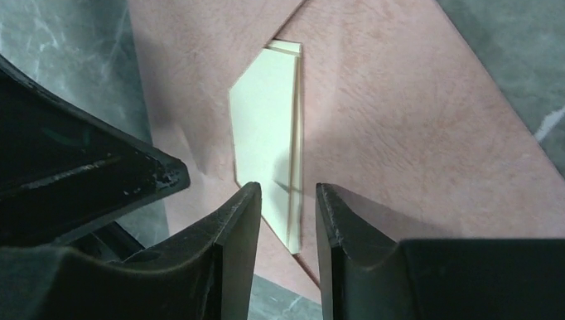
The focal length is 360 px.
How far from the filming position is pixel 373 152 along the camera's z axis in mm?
131

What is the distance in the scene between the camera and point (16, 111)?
0.132 metres

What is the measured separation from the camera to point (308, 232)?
16.6cm

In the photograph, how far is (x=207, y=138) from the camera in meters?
0.177

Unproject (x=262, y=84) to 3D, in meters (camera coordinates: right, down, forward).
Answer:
(-0.008, -0.031, 0.145)

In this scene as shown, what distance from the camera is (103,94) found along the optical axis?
0.219 metres

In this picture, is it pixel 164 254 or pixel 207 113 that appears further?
pixel 207 113

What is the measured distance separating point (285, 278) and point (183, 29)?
0.428ft

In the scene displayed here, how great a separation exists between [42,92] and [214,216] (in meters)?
0.084

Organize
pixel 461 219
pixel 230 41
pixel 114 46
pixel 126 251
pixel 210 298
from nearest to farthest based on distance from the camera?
pixel 210 298
pixel 461 219
pixel 230 41
pixel 114 46
pixel 126 251

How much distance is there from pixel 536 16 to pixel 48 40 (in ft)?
0.848

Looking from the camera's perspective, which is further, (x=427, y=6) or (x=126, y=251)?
(x=126, y=251)

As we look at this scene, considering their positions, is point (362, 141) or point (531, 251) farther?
point (362, 141)

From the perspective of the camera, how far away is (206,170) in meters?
0.187

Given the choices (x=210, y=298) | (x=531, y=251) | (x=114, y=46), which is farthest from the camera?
(x=114, y=46)

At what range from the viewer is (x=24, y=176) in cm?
13.3

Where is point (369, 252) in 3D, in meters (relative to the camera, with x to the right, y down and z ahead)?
(0.018, 0.019, 0.075)

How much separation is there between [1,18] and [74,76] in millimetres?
82

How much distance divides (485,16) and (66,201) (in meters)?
0.157

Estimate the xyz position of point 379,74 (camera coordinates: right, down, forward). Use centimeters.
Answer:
(3.2, -2.9, 11.8)

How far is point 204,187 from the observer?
195 mm

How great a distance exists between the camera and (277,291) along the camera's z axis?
202 mm
